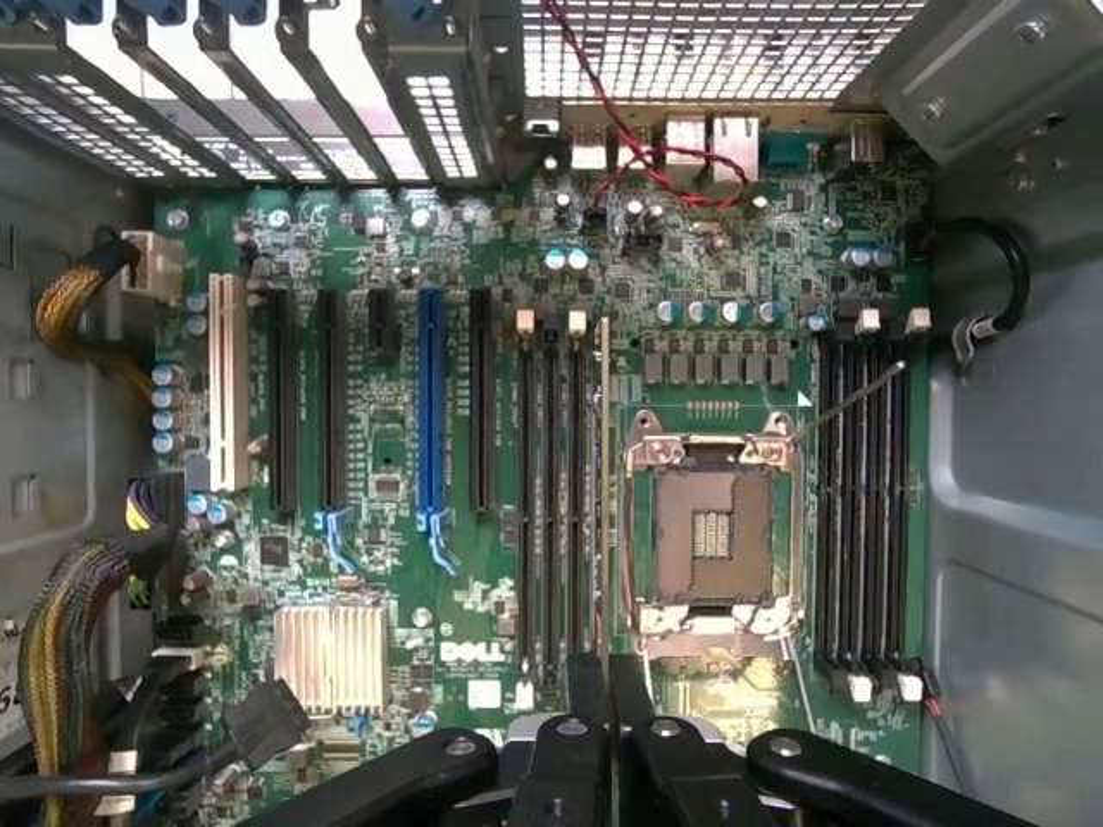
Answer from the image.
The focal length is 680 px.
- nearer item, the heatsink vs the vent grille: the vent grille
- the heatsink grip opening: 4.6 cm
